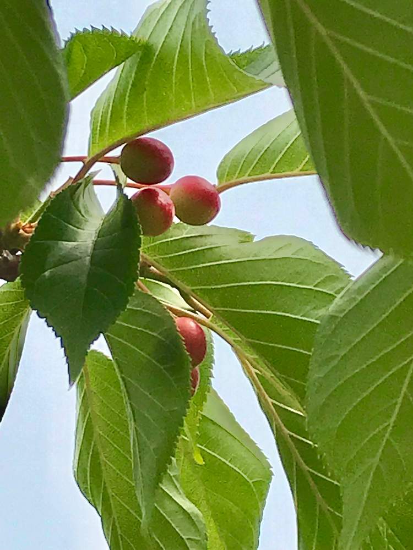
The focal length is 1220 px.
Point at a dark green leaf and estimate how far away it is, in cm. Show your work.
Pixel: (150, 388)
Edge pixels: (143, 293), (148, 521)
Span in pixels = √((148 − 143)² + (521 − 293)²) = 228 px
Real span ≈ 4.7 cm
Distance from the camera = focal length × real span / span in pixels = 1220 × 4.7 / 228 = 25.1 cm
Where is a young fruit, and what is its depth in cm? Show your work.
Pixel: (147, 160)
Edge pixels: (120, 155), (173, 166)
Span in pixels = √((173 − 120)² + (166 − 155)²) = 54 px
Real span ≈ 1.2 cm
Distance from the camera = focal length × real span / span in pixels = 1220 × 1.2 / 54 = 27.1 cm
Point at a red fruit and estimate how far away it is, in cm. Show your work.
Pixel: (195, 200)
Edge pixels: (178, 180), (211, 219)
Span in pixels = √((211 − 178)² + (219 − 180)²) = 51 px
Real span ≈ 1.2 cm
Distance from the camera = focal length × real span / span in pixels = 1220 × 1.2 / 51 = 28.7 cm
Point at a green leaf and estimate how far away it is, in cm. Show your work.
Pixel: (268, 340)
Edge pixels: (224, 228), (336, 547)
Span in pixels = √((336 − 224)² + (547 − 228)²) = 338 px
Real span ≈ 7.6 cm
Distance from the camera = focal length × real span / span in pixels = 1220 × 7.6 / 338 = 27.4 cm
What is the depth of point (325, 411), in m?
0.24
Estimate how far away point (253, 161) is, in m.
0.30
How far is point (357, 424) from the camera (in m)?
0.24
